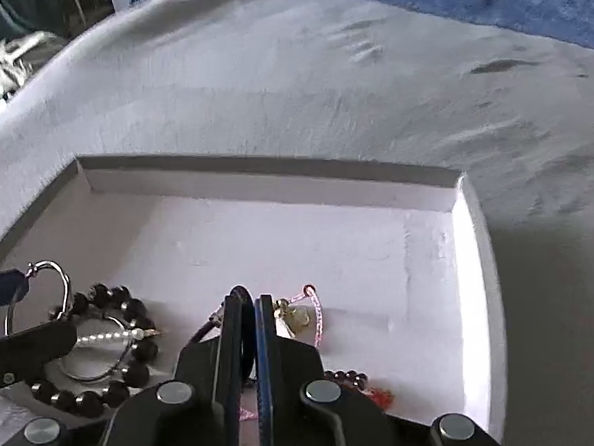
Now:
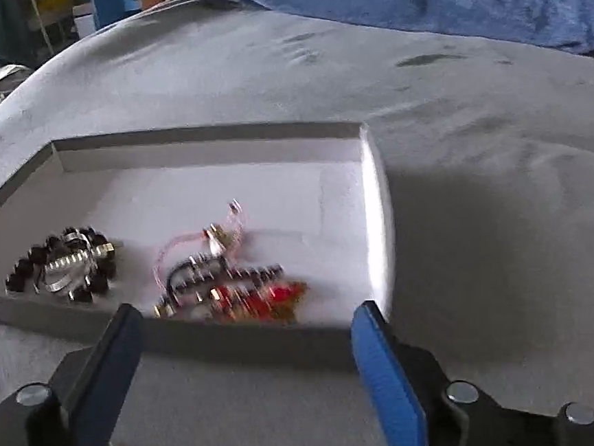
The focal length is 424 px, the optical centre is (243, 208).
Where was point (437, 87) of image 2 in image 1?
[518, 104]
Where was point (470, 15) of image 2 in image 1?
[537, 11]
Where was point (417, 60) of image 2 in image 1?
[492, 66]
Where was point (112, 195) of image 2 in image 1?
[151, 234]
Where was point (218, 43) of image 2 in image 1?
[267, 27]
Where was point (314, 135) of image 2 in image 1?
[400, 178]
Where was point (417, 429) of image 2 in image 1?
on the gripper
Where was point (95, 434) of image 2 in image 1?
on the gripper
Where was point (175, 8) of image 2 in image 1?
out of view
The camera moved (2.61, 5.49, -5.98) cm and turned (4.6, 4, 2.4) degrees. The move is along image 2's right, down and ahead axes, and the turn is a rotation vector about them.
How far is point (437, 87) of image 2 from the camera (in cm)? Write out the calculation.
Match in image 1: (518, 104)
Lens distortion: too large to triangulate
Depth ~ 45.4 cm
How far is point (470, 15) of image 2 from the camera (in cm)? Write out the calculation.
Match in image 1: (537, 11)
Lens distortion: too large to triangulate
Depth ~ 69.3 cm
